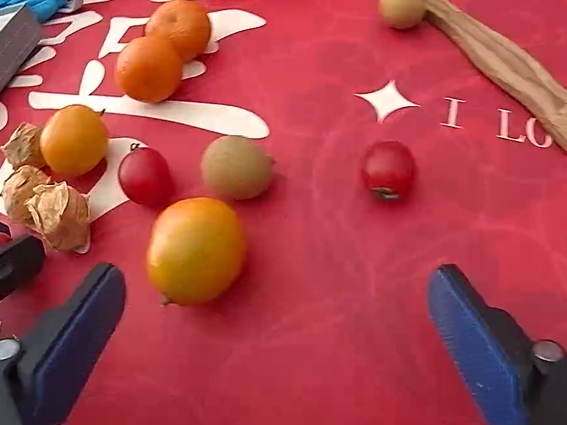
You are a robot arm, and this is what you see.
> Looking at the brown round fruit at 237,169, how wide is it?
Somewhere near 2.8 centimeters.
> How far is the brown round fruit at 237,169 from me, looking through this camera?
It's roughly 15.2 centimeters from the lens.
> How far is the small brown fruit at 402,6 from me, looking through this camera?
Maybe 19.9 centimeters.
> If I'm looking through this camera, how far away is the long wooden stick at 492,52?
18.0 centimeters.
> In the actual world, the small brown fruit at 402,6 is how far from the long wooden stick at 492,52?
About 5.5 centimeters apart.
